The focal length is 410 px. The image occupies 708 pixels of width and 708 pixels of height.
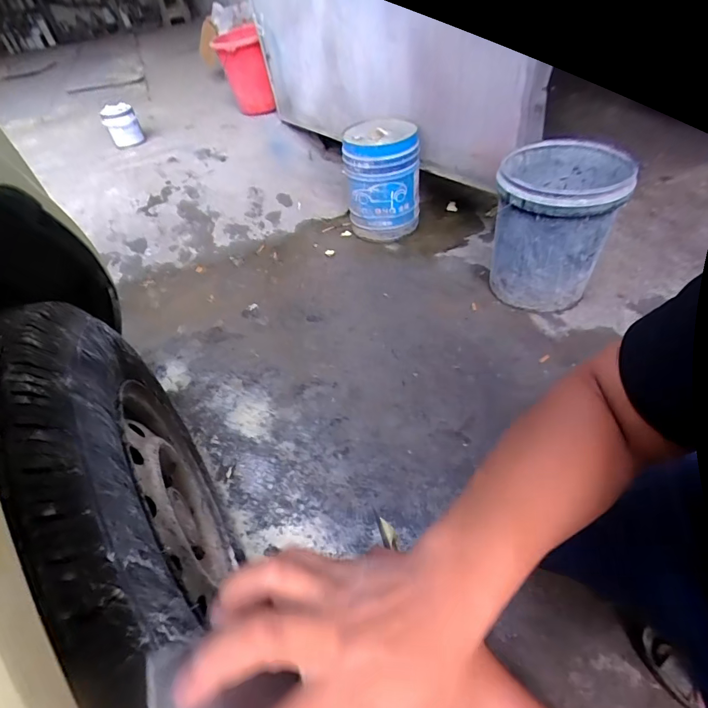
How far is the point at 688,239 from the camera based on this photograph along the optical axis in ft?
4.403

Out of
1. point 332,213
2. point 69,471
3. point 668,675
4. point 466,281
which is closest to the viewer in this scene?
point 69,471

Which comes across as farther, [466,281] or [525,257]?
[466,281]

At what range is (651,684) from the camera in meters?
0.598

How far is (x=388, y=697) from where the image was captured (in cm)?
19.2

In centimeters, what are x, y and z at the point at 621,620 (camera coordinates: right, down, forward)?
(42.7, 42.6, 64.9)

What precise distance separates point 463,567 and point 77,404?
0.308 metres

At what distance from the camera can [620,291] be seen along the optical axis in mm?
1240

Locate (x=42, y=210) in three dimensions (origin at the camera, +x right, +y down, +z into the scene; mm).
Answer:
(-336, -155, 438)

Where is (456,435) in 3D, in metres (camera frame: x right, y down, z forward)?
(0.234, 0.185, 0.926)

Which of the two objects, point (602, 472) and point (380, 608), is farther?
point (602, 472)

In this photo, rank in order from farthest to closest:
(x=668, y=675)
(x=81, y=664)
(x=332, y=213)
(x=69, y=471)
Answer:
1. (x=332, y=213)
2. (x=668, y=675)
3. (x=69, y=471)
4. (x=81, y=664)

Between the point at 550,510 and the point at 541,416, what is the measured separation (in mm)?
75

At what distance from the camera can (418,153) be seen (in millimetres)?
1379

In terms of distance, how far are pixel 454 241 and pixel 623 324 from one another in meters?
0.644

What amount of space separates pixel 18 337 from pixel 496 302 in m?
1.160

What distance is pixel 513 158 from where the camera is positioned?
1110 millimetres

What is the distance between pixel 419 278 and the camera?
1385 mm

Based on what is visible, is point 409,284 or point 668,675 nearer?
point 668,675

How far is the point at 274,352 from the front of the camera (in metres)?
1.179

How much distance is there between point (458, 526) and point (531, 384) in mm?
875

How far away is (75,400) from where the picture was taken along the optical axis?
32.4cm

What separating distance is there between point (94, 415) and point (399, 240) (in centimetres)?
137.1
